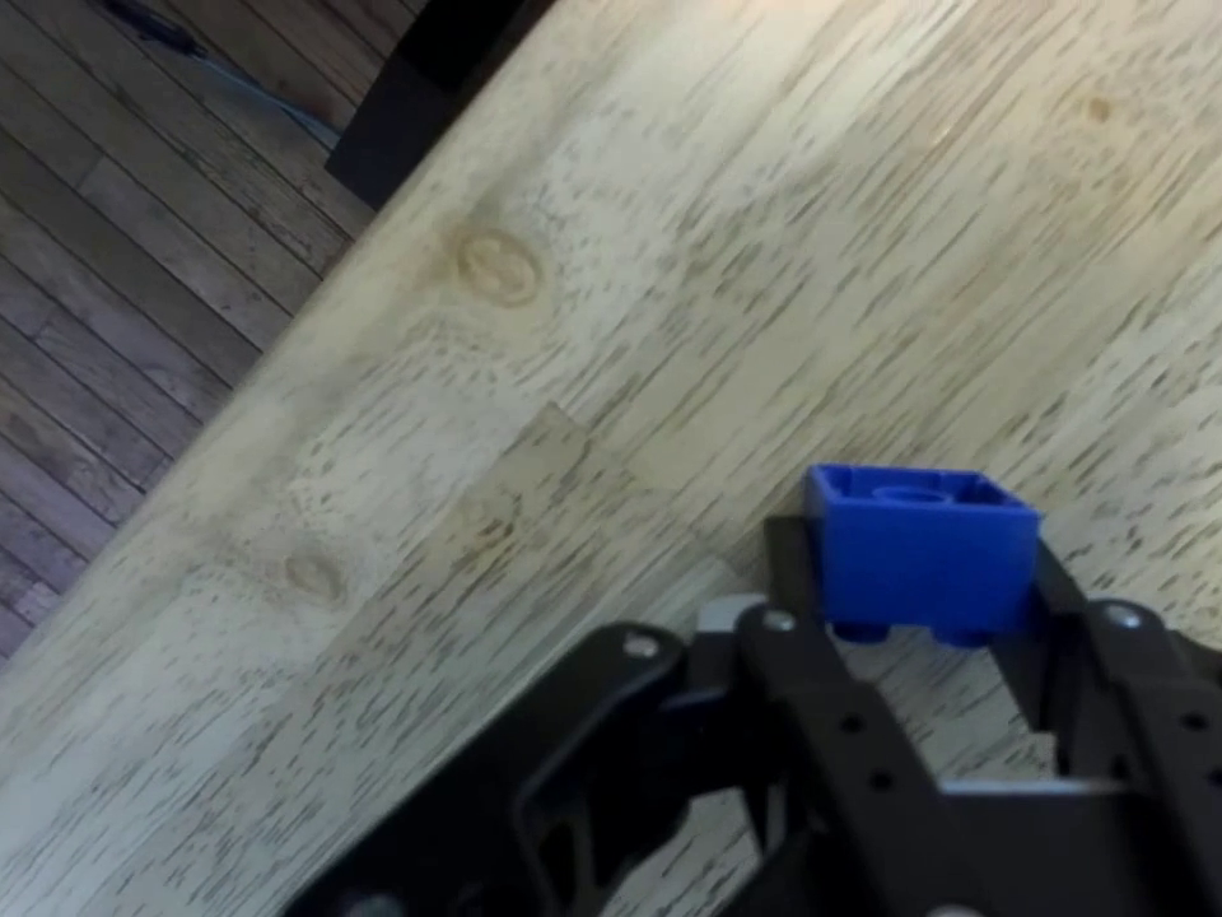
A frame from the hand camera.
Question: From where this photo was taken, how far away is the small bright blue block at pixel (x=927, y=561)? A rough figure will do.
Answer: Roughly 14 cm.

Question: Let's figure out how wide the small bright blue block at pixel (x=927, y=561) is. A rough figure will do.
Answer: Roughly 3 cm.

